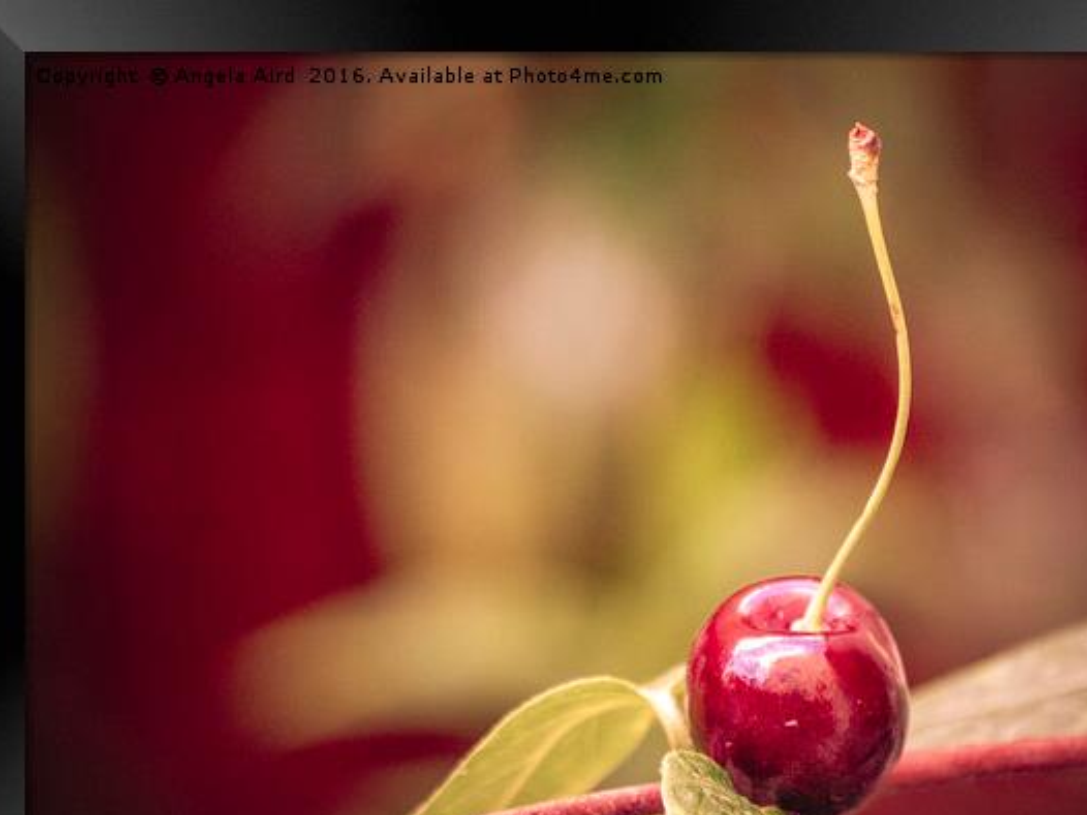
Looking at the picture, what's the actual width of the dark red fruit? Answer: 19 millimetres
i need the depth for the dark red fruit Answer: 169 millimetres
